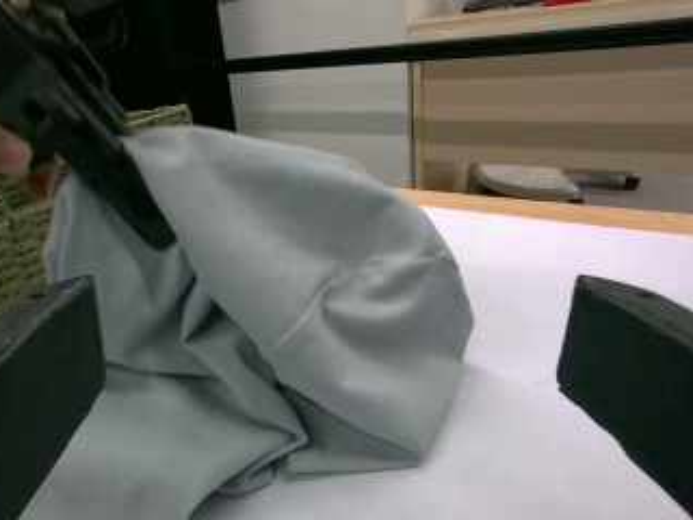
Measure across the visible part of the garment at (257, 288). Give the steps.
Real span: about 16.4 cm
Endpoints: (242, 491), (268, 143)
Span in pixels = sqrt((268 - 242)^2 + (491 - 143)^2) = 349 px
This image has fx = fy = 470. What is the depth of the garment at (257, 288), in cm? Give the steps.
Distance from the camera = focal length * real span / span in pixels = 470 * 16.4 / 349 = 22.1 cm
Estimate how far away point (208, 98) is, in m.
1.687
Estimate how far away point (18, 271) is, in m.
0.415
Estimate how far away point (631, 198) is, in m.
1.727
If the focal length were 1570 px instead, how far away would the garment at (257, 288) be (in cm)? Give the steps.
Distance from the camera = focal length * real span / span in pixels = 1570 * 16.4 / 349 = 73.8 cm
